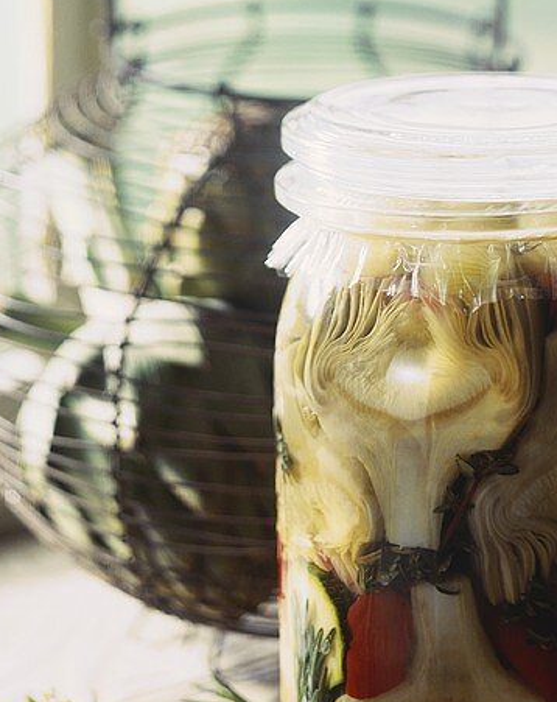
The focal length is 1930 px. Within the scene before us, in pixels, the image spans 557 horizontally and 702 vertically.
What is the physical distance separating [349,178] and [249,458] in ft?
0.58

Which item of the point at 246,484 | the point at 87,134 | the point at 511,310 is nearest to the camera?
the point at 511,310

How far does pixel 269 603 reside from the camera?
78 cm

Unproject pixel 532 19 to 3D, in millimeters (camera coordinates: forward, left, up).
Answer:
(1405, -185, 241)

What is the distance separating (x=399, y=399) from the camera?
1.88 ft

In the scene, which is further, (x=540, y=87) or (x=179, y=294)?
(x=179, y=294)

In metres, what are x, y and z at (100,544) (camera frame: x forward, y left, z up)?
(0.78, 0.07, -0.08)

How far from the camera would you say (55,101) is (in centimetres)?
88

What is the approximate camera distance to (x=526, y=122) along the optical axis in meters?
0.60

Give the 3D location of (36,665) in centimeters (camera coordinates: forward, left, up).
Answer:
(86, 11, -14)

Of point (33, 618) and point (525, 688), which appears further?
point (33, 618)

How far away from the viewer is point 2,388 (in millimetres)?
919

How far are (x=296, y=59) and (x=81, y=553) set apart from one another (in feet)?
1.23

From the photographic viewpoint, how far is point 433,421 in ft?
1.87

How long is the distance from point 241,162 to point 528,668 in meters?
0.28

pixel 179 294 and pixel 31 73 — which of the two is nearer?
pixel 179 294

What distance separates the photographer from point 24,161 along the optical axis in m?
0.87

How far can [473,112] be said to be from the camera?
2.03 ft

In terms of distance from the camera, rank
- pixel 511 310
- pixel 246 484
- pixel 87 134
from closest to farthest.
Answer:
pixel 511 310 → pixel 246 484 → pixel 87 134

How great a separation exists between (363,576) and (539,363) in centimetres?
9

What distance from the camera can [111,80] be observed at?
0.88m

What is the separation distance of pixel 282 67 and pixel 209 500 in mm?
365

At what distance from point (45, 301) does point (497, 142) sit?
18.2 inches
